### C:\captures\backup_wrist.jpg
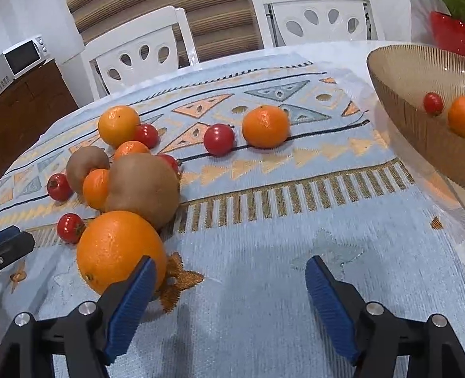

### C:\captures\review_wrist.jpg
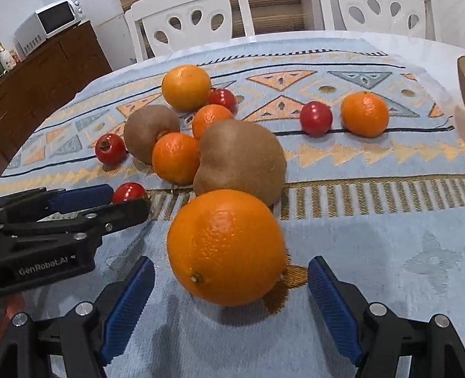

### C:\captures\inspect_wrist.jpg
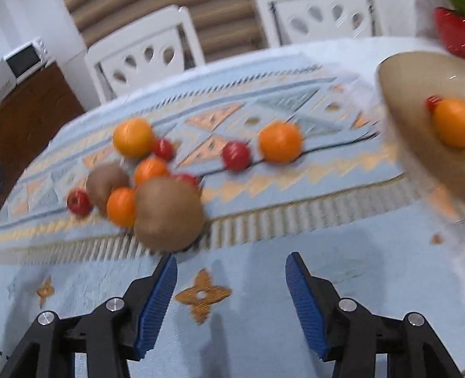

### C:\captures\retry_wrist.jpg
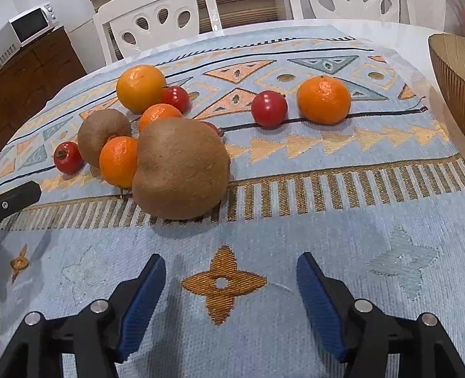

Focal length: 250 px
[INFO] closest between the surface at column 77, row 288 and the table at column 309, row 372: table at column 309, row 372
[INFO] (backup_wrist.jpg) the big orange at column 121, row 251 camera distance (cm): 12
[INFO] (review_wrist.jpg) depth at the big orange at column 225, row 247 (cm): 9
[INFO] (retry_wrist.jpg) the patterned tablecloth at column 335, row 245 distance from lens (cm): 12
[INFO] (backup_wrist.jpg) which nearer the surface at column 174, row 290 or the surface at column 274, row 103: surface at column 174, row 290
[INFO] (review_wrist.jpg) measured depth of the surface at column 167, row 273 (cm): 15
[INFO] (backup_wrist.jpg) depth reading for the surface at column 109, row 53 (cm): 61
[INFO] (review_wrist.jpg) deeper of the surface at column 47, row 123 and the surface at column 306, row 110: surface at column 47, row 123
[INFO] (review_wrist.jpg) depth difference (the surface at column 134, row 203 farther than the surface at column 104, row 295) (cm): 8
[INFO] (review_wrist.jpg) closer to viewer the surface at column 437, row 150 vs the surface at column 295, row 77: surface at column 437, row 150
